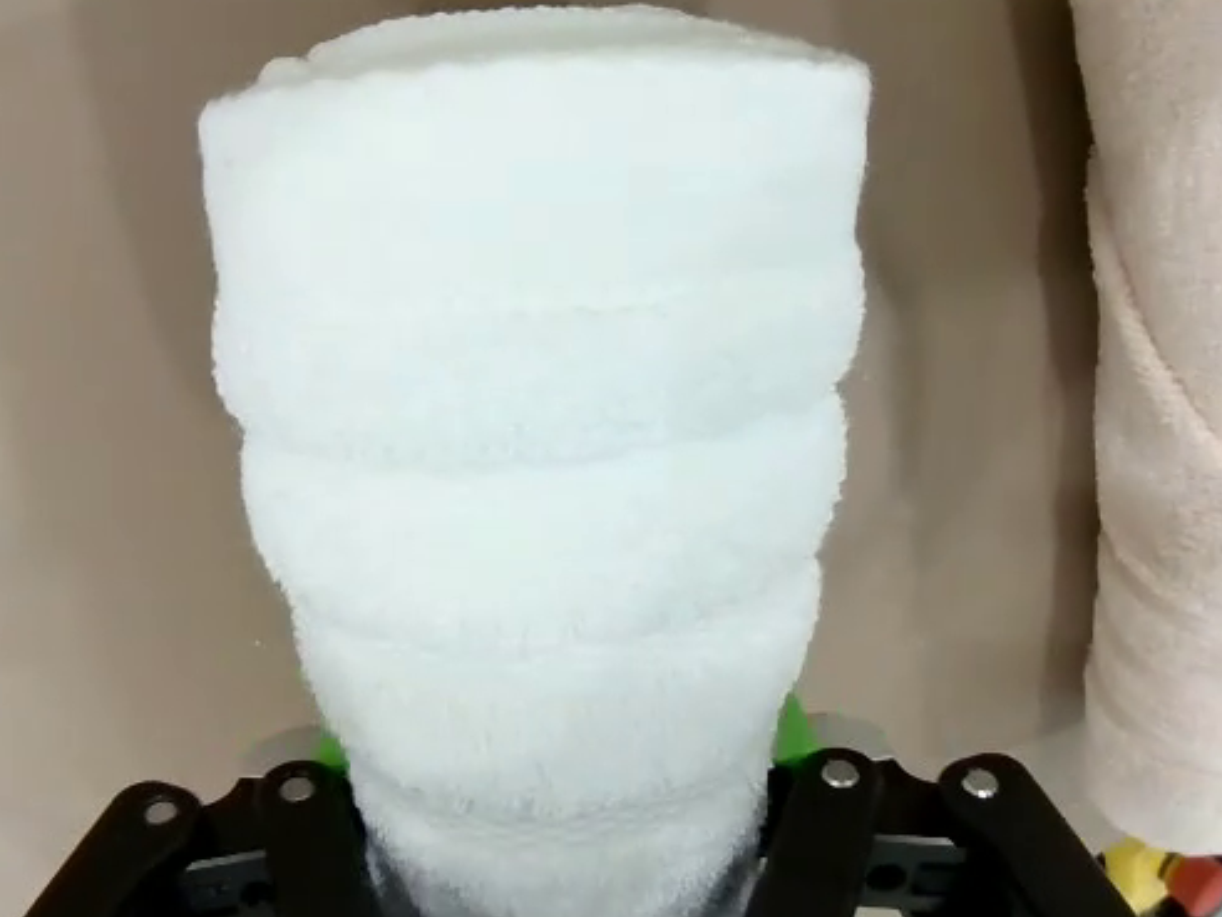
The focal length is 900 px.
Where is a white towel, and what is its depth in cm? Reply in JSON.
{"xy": [537, 453], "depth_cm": 7.6}
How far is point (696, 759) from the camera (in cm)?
8.9
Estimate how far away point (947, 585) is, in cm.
19.8
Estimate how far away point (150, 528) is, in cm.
15.5
